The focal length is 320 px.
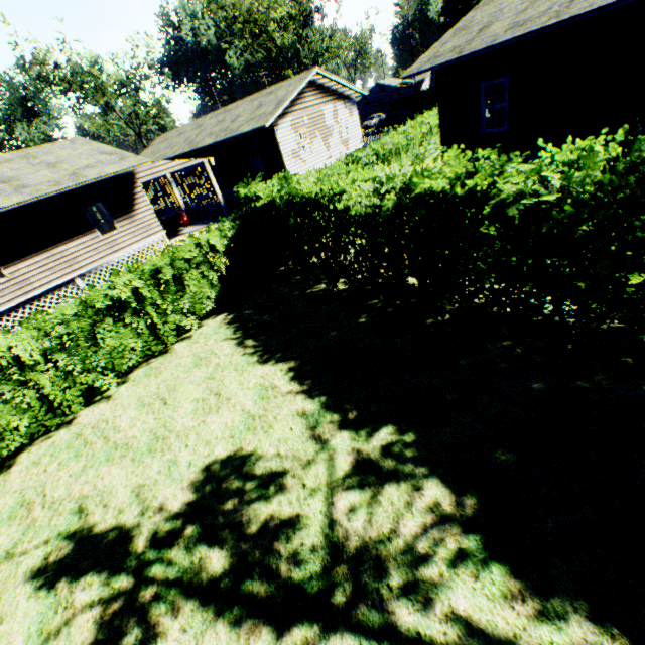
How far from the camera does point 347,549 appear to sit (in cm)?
378

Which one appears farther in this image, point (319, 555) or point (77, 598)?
point (77, 598)

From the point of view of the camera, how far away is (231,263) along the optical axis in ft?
32.6

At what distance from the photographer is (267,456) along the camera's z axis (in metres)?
5.16

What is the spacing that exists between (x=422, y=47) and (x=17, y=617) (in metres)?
99.0

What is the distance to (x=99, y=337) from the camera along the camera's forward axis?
290 inches

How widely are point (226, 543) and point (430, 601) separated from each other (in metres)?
2.54

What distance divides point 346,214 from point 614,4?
7.50 m

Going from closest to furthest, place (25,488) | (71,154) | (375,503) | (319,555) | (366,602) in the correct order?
(366,602), (319,555), (375,503), (25,488), (71,154)

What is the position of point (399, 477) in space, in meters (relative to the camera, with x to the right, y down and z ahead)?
(1.03, 2.07, 4.31)

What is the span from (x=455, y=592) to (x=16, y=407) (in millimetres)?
8387

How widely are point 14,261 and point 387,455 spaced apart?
17.4 meters

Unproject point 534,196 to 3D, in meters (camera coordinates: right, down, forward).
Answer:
(2.69, -1.60, 4.09)

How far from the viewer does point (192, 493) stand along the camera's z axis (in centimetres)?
497

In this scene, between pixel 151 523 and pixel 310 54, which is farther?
pixel 310 54

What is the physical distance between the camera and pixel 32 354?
21.7 ft

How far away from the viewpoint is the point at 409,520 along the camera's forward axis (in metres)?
3.86

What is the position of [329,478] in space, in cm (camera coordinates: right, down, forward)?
(9, 221, 457)

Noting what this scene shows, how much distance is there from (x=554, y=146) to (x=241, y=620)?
14.0 metres

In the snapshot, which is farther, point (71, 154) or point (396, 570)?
point (71, 154)

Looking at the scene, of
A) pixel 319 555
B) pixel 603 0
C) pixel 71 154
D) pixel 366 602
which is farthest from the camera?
pixel 71 154

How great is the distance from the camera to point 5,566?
479cm

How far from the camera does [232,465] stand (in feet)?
17.1
